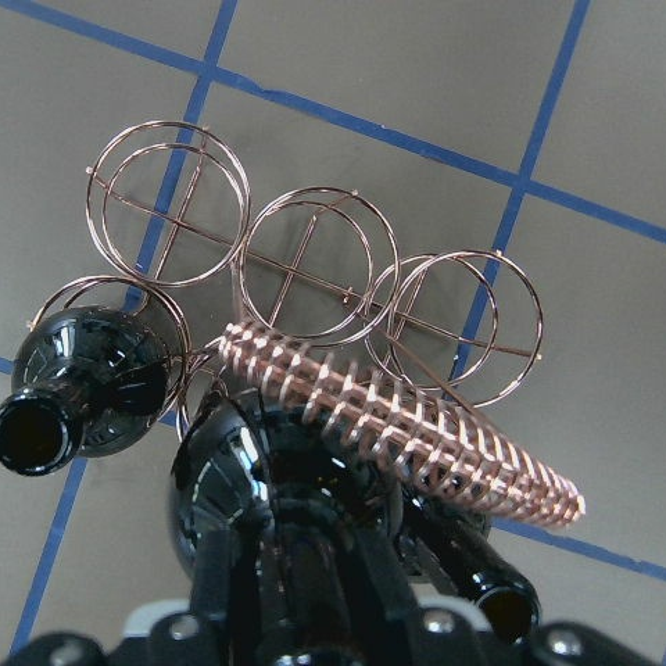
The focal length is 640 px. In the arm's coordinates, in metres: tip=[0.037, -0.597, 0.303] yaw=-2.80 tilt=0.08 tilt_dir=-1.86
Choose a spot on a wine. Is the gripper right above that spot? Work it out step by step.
Wine: at (240, 471)
Where the gripper would land: (293, 569)
Offset right in the picture ≈ -0.012 m
Offset up in the picture ≈ 0.018 m
Picture right, in the arm's axes = (cos(yaw), sin(yaw)) = (cos(-2.80), sin(-2.80)) = (-0.942, -0.335)
Picture up, in the arm's axes = (-sin(yaw), cos(yaw)) = (0.335, -0.942)
Move = offset right · picture right + offset up · picture up = -0.012 · (-0.942, -0.335) + 0.018 · (0.335, -0.942) = (0.017, -0.013) m
Goal = tip + move = (0.037, -0.597) + (0.017, -0.013) = (0.054, -0.610) m
Length of the move = √(0.017² + (-0.013)²) = 0.021 m
Lined up (within 0.02 m)? 0.021 ≥ 0.02, so no
